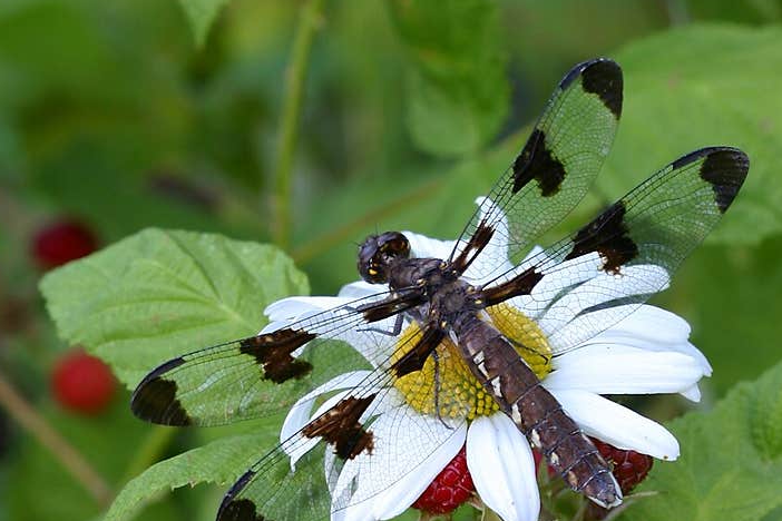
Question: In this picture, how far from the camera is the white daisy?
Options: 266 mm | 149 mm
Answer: 266 mm

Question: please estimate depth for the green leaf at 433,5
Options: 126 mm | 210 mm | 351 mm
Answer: 351 mm

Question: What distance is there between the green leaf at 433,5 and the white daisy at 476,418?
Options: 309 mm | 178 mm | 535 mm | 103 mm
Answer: 103 mm

